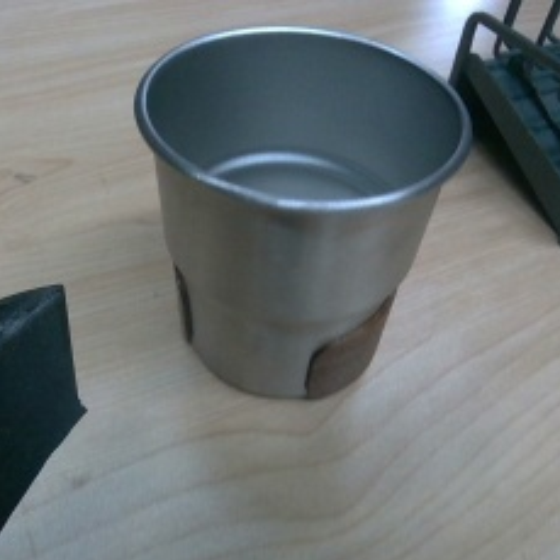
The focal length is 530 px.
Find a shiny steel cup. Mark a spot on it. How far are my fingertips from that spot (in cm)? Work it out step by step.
Where the fingertips would meet: pixel (322, 327), depth ≈ 11.4 cm
Shiny steel cup: pixel (308, 135), depth ≈ 16.9 cm
Ahead = object depth - fingertip depth = 16.9 - 11.4 = 5.5 cm
Right of the fingertips ≈ 0.0 cm
Down from the fingertips ≈ -5.8 cm
Total distance = sqrt(ahead^2 + right^2 + down^2) = sqrt(5.5^2 + 0.0^2 + (-5.8)^2) = 8.0 cm
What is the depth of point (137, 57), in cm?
30.5
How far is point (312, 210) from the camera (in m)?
0.10
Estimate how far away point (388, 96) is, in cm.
15.0
